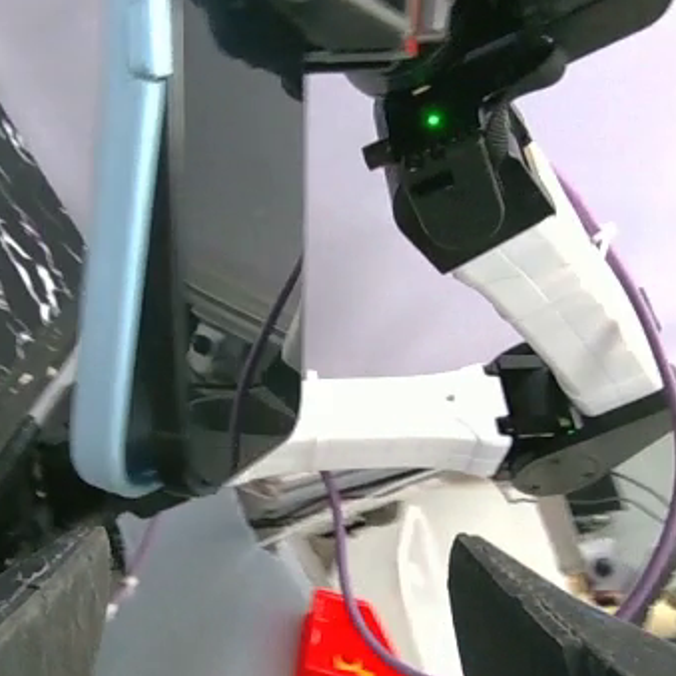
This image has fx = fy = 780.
Euclidean distance to the light blue phone case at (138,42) from fingertips:
9 cm
